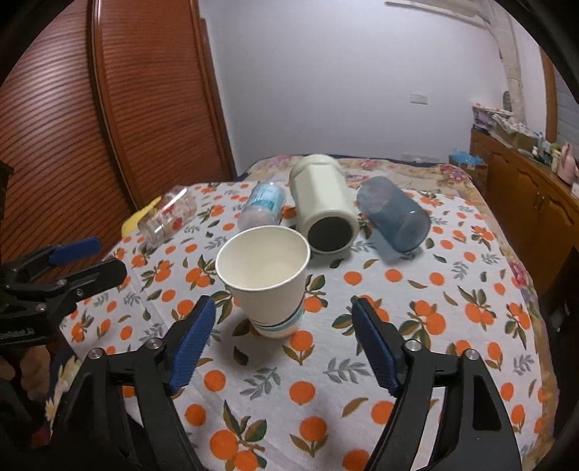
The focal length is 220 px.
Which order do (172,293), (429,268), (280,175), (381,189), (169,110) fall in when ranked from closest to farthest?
1. (429,268)
2. (172,293)
3. (381,189)
4. (169,110)
5. (280,175)

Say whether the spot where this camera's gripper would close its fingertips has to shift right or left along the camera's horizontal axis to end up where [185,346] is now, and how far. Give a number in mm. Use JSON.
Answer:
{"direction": "left", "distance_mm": 40}

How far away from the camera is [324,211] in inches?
9.20

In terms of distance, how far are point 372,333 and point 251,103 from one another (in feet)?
7.799

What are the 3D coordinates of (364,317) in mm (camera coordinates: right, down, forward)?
(38, 37, 96)

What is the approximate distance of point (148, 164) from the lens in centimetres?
79.1

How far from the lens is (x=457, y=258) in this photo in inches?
9.05

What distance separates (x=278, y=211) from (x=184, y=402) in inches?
10.19

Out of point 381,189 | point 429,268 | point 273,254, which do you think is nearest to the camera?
point 273,254

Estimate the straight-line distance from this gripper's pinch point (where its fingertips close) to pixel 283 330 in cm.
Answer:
6.8

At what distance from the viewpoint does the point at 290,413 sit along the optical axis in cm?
13.5

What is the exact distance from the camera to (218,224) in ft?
1.203

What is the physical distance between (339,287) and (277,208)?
0.140 meters

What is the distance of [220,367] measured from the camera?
6.80 inches

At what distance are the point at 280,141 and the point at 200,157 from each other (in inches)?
49.25

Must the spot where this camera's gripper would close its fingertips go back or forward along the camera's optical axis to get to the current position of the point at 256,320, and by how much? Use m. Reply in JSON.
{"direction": "forward", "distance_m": 0.041}

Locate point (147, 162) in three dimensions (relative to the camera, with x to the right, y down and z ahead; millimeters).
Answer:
(-582, -332, 784)

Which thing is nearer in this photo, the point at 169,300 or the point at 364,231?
the point at 169,300

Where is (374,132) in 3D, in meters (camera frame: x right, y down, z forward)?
(0.855, -1.019, 1.802)

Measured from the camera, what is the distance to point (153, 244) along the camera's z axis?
0.340 meters

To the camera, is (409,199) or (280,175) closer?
(409,199)

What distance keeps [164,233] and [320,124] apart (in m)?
1.998

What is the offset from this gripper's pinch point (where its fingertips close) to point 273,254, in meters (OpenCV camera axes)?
(-0.010, -0.024, 0.059)

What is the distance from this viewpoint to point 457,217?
0.297m

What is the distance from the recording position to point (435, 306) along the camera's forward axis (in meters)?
0.186

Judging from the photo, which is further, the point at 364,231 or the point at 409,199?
the point at 364,231

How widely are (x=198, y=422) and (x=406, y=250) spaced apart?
0.292m
